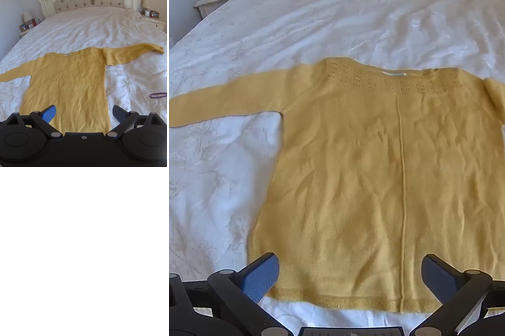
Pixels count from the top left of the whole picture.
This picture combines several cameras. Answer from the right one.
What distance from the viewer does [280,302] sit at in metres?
0.28

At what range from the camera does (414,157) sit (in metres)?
0.38

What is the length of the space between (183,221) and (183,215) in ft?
0.03

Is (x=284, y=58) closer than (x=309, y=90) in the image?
No

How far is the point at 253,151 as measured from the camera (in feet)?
1.35

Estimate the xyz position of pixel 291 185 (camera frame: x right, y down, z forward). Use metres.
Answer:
(-0.063, 0.025, 0.358)

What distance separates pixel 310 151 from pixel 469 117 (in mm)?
294

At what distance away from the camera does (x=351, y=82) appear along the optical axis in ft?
1.63

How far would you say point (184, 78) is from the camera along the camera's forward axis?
55.5 centimetres

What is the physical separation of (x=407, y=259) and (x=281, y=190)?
192mm

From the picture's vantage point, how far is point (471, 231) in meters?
0.31

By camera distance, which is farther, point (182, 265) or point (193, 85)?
point (193, 85)

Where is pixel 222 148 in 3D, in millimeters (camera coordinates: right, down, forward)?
(-200, -38, 420)

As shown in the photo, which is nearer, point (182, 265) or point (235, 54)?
point (182, 265)

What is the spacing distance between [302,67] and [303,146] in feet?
0.74

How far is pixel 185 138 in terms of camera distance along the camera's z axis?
0.44 metres

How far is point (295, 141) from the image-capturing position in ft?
1.37
